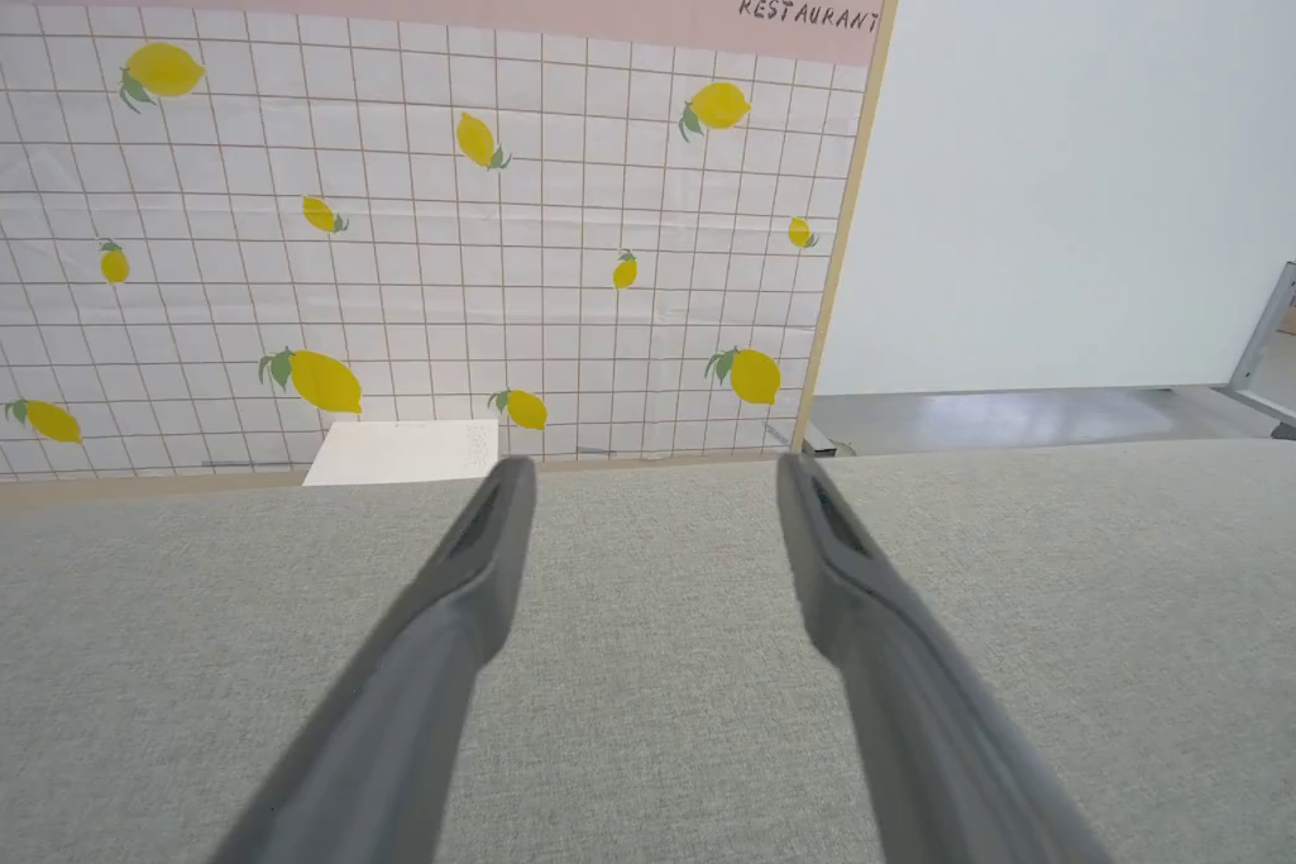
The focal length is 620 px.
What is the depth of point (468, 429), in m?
0.840
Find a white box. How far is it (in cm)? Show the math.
Pixel: (398, 453)
Endpoints: (318, 453), (499, 449)
Span in the image = √((499 - 318)² + (453 - 449)²) = 181 px
Real span ≈ 22.2 cm
Distance from the camera = focal length · real span / span in the image = 620 · 22.2 / 181 = 76.0 cm
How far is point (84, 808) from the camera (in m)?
0.181
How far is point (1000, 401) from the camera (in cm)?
129.1
